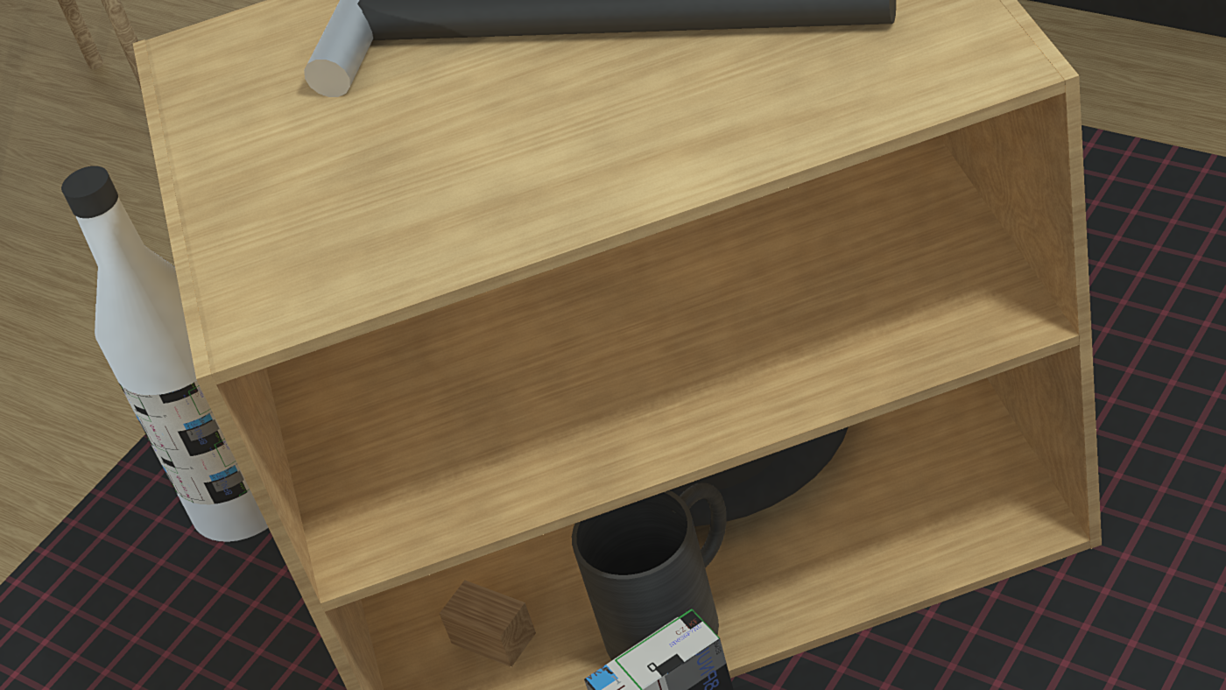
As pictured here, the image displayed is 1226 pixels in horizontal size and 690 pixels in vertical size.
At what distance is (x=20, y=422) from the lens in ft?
9.88

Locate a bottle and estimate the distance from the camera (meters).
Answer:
(158, 362), 1.302 meters

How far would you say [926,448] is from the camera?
1.35 meters

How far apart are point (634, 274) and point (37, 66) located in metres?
2.72

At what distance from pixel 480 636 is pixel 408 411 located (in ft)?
0.54

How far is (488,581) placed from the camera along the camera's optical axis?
1340mm

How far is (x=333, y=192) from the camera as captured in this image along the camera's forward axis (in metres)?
1.07

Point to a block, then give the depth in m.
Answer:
(488, 623), 1.273 m

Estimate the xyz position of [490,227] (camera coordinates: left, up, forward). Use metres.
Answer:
(0.062, 0.060, 1.026)

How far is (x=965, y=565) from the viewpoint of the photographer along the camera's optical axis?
1.27m

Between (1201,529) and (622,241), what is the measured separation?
476 mm

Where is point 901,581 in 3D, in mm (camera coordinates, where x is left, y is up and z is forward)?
(-182, -149, 1272)

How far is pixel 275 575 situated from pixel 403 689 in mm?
155

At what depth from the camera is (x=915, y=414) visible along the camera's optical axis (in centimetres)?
137.0

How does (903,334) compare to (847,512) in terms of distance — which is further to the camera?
(847,512)

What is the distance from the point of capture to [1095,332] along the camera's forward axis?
4.601 ft

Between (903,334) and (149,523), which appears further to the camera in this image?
(149,523)

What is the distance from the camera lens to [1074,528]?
4.184 feet

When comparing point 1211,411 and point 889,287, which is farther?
point 1211,411
